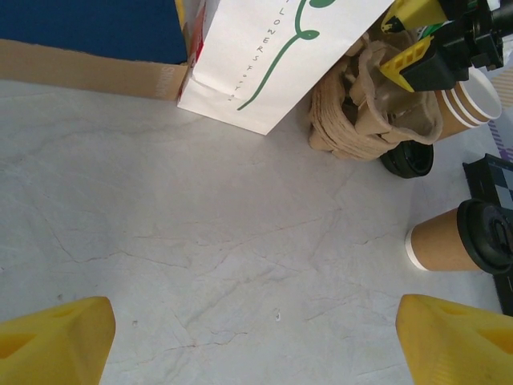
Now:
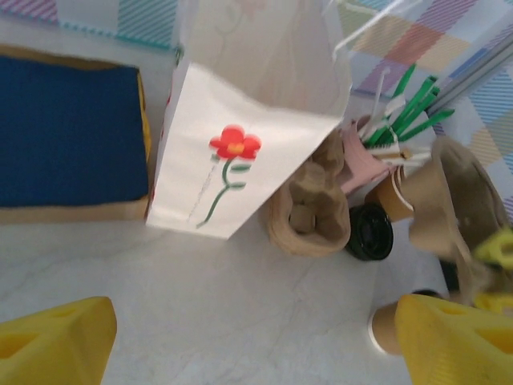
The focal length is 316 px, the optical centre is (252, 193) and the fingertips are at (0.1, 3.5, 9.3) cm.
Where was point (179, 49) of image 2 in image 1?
out of view
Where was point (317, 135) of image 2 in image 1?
out of view
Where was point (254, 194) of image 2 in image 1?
[321, 54]
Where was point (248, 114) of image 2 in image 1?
out of view
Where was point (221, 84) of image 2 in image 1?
out of view
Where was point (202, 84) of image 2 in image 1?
out of view
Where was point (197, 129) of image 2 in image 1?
out of view
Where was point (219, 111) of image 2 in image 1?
out of view
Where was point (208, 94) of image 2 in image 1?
out of view
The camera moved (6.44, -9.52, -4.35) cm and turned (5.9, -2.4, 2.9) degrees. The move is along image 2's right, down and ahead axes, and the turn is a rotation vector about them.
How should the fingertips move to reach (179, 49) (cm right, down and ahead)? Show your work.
Same point in image 1: out of view, so can't triangulate
Depth by eye ≈ 22.0 cm
Right of the camera = (x − centre x) × depth ÷ focal length = (179 − 252) × 22.0 ÷ 316 = -5.1 cm
Down from the camera = (y − centre y) × depth ÷ focal length = (49 − 193) × 22.0 ÷ 316 = -10.0 cm
Offset = (right, down, depth) − fingertips = (-5.1, -10.0, 22.0) − (0.1, 3.5, 9.3) = (-5.2, -13.5, 12.7) cm
Would the fingertips close on that exact spot? no
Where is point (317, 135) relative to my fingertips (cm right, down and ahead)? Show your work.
Same point in image 1: out of view, so can't triangulate
Depth by eye ≈ 24.0 cm
Right of the camera = (x − centre x) × depth ÷ focal length = (317 − 252) × 24.0 ÷ 316 = 4.9 cm
Down from the camera = (y − centre y) × depth ÷ focal length = (135 − 193) × 24.0 ÷ 316 = -4.4 cm
Offset = (right, down, depth) − fingertips = (4.9, -4.4, 24.0) − (0.1, 3.5, 9.3) = (4.8, -7.9, 14.7) cm
Would the fingertips close on that exact spot? no
